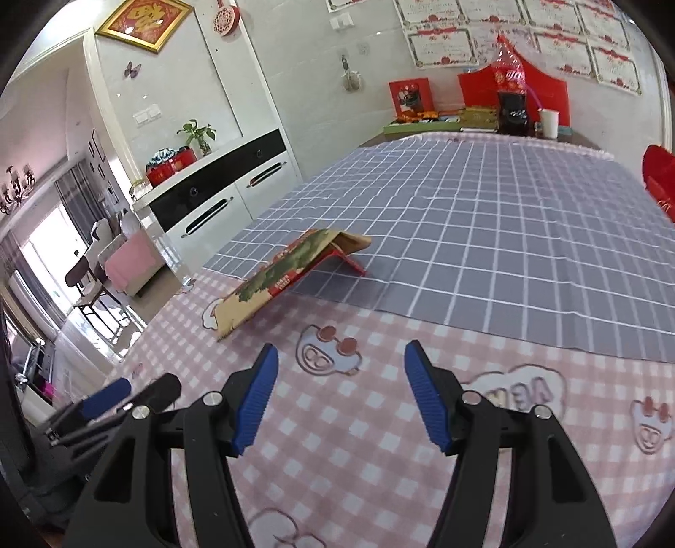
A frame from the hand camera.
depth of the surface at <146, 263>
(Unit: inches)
About 84.1 inches
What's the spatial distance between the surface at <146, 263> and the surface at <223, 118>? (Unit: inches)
About 68.6 inches
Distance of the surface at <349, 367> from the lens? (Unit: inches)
About 7.7 inches
